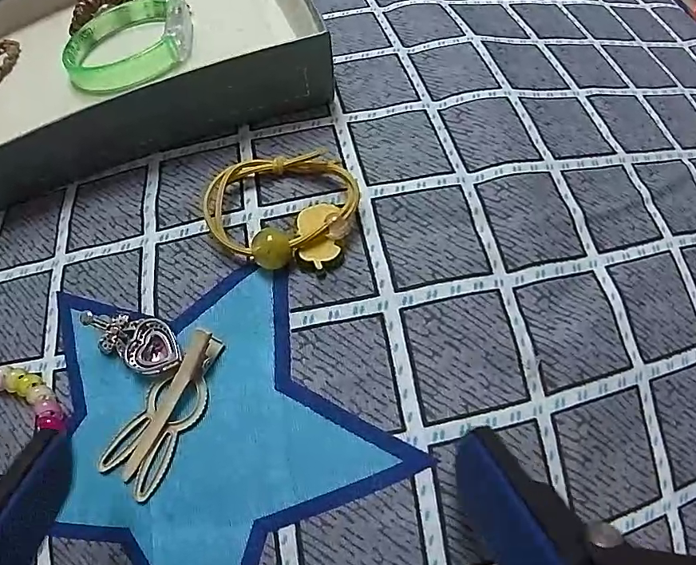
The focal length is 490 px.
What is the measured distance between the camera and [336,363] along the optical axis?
14.5 centimetres

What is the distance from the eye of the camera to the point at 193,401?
0.458 ft

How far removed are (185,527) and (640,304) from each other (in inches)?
6.44

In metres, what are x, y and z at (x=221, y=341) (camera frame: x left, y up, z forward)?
(0.039, -0.018, 0.150)

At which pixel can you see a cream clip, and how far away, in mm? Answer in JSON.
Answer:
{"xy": [157, 432], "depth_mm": 134}

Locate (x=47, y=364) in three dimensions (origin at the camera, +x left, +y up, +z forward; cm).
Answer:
(10.3, -2.8, 14.6)

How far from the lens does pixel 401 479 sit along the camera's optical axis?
128 mm

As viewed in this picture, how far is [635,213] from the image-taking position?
0.170m

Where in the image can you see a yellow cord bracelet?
[285,212]

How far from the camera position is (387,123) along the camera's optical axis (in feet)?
0.634

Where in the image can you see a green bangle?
(125, 45)

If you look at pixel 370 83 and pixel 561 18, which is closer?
pixel 370 83

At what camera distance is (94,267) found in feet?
0.537

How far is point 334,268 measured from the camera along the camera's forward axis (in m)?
0.161

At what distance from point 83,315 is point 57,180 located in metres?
0.070

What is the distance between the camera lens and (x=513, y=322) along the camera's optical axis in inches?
5.89

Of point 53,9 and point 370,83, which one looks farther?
point 53,9

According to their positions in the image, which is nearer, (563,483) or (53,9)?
(563,483)

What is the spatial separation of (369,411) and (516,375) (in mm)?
46

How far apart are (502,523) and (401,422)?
0.049 metres
